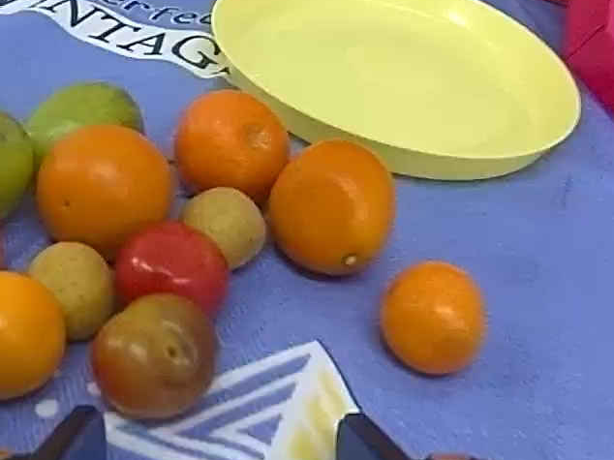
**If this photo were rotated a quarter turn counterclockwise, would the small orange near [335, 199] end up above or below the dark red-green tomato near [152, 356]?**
above

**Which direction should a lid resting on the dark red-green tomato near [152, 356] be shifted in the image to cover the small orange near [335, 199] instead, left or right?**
right

